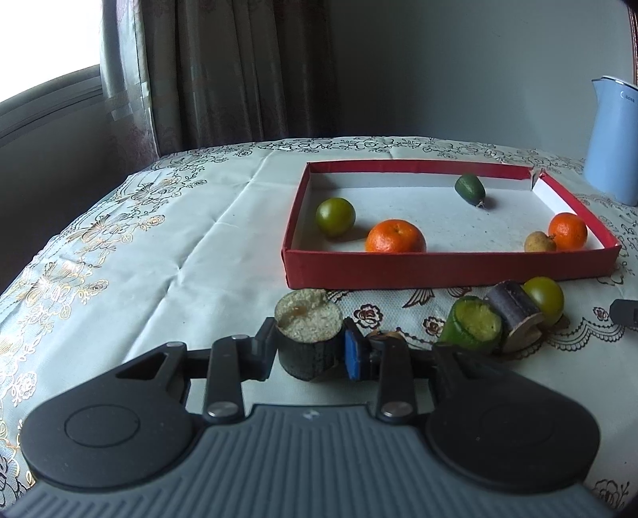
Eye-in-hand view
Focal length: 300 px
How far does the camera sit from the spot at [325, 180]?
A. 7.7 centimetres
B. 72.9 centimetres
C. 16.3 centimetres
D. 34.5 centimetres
D.
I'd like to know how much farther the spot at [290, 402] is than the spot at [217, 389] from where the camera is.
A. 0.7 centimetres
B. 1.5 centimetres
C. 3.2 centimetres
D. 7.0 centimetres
D.
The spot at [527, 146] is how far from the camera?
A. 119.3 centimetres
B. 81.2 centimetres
B.
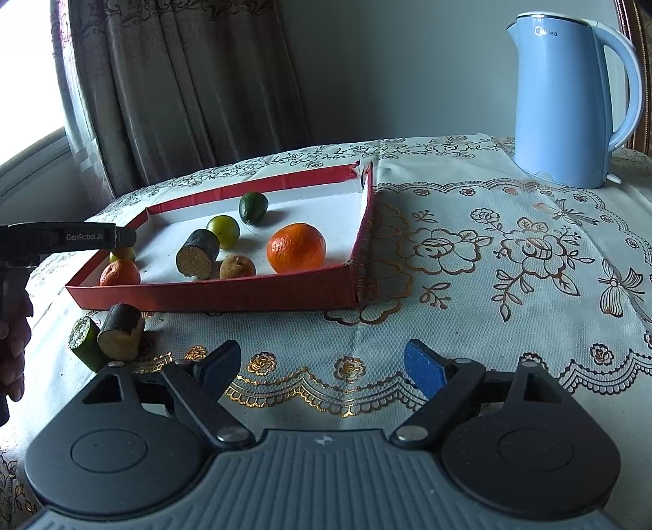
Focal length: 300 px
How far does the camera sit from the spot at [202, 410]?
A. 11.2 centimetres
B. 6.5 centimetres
B.
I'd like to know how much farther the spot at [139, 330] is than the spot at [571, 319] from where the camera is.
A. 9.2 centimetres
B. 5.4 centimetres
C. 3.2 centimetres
B.
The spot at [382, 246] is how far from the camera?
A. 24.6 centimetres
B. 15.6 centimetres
A.
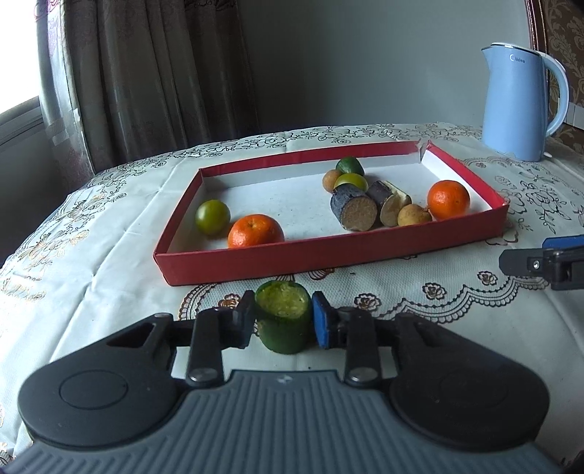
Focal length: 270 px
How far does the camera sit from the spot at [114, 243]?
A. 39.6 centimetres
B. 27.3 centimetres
B.
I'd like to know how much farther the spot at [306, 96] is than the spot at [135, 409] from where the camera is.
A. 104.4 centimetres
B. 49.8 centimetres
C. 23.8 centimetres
A.
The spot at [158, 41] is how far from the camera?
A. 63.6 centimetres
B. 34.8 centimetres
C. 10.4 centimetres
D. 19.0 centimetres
A.
